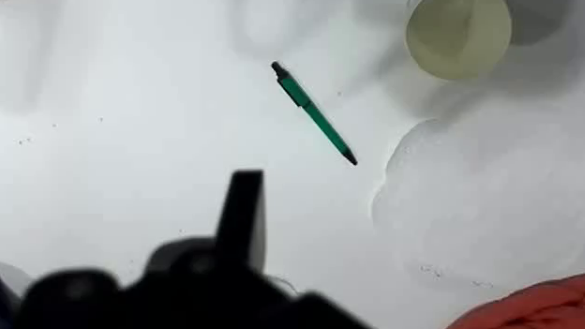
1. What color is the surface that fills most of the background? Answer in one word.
White
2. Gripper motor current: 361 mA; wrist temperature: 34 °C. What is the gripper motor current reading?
The gripper motor current is 361 mA.
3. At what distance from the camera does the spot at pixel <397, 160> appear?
0.737 m.
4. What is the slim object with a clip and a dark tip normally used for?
It is normally used for writing.
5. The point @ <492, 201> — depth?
0.760 m.
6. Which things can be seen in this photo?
A pen, a round pale yellowish object, a whitish patch with a wavy edge, part of something red, and the dark gripper are on or above a white surface.
